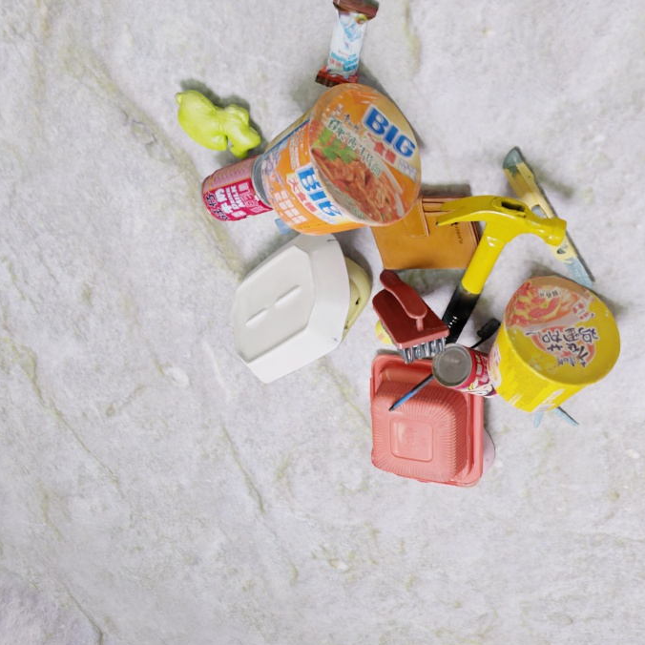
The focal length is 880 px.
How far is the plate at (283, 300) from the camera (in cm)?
110.1
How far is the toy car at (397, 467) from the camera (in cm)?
127.8
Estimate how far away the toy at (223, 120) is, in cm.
101.9
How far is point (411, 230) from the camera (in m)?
0.995
